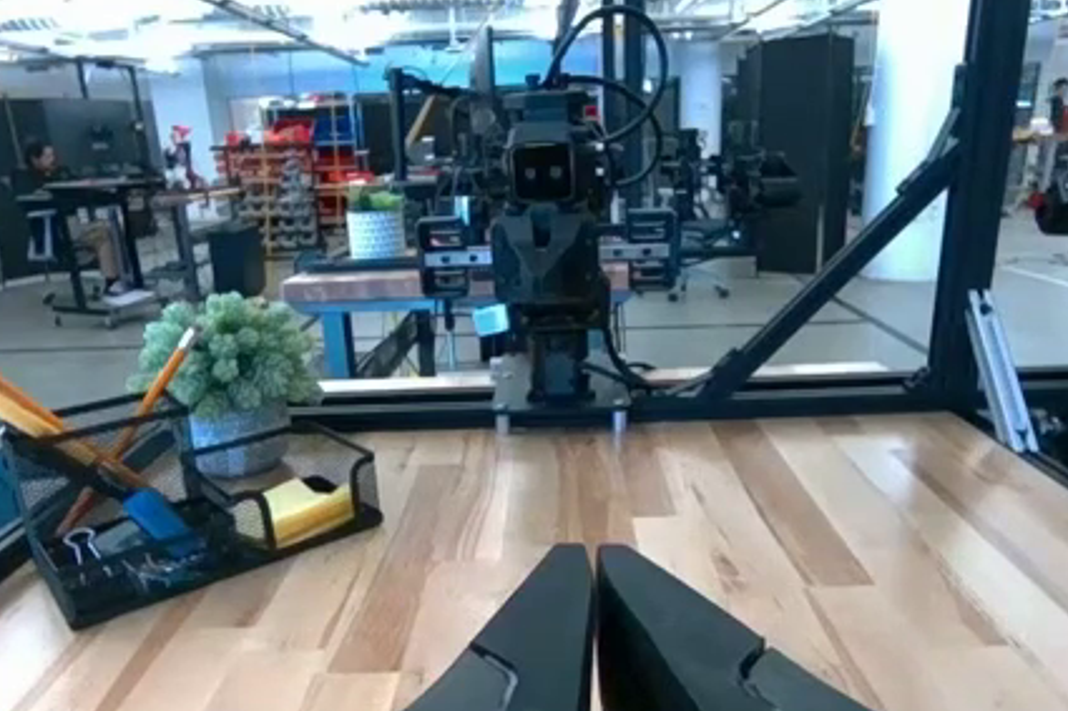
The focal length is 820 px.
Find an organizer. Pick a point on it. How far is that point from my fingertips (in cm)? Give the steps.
Where the fingertips would meet: pixel (606, 586), depth: about 11.0 cm
Organizer: pixel (109, 579), depth: about 48.3 cm
Ahead = object depth - fingertip depth = 48.3 - 11.0 = 37.3 cm
Right of the fingertips: about -26.2 cm
Down from the fingertips: about 6.2 cm
Straight-line distance = sqrt(ahead^2 + right^2 + down^2) = sqrt(37.3^2 + (-26.2)^2 + 6.2^2) = 46.0 cm
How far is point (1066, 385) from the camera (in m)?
0.761
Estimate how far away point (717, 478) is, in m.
0.643
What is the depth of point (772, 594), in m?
0.475
